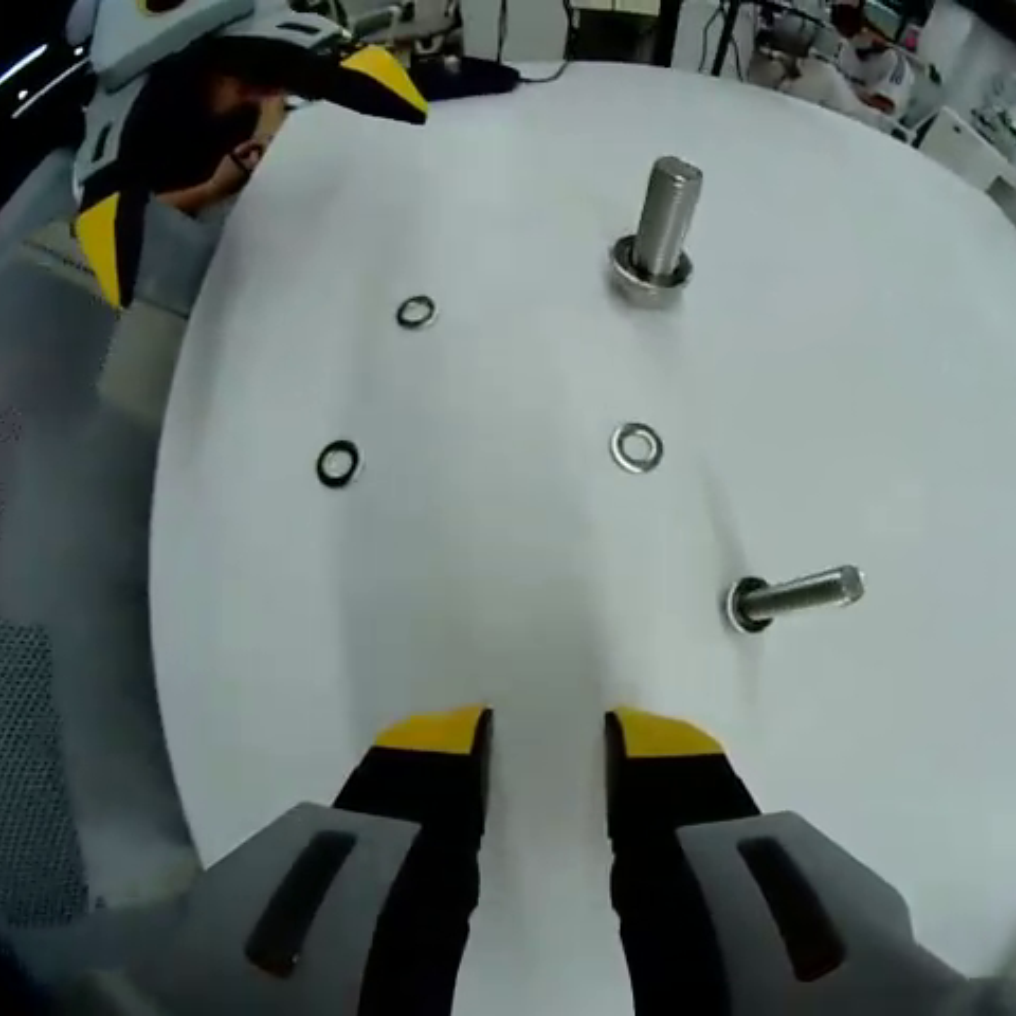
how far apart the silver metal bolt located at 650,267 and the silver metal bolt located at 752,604 13.2 centimeters
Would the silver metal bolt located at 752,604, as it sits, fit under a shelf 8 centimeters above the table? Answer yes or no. Yes
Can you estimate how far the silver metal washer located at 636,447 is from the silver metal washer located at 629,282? 7.0 centimeters
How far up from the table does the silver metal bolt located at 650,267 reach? 6.5 centimeters
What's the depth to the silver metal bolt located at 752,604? 12.6 centimeters
